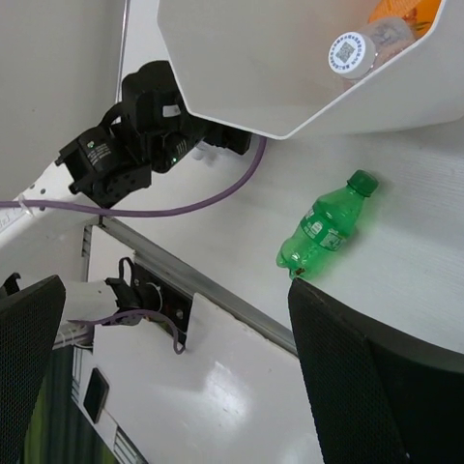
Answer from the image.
Relative to where the hand is now, is the white-capped bottle at [356, 50] left or right? Reply in plain English. Answer: That's right.
The bin at [269, 68] right of the gripper? Answer: Yes.
Quick check: fingertips to the bin at [269, 68], along the approach axis, how far in metres? Round it. Reply in plain English. Answer: That'd be 0.27 m.
How much more must the gripper move forward for its fingers to be level with the white-capped bottle at [356, 50] in metres? Round it. Reply in plain English. Answer: The white-capped bottle at [356, 50]: 0.20 m.
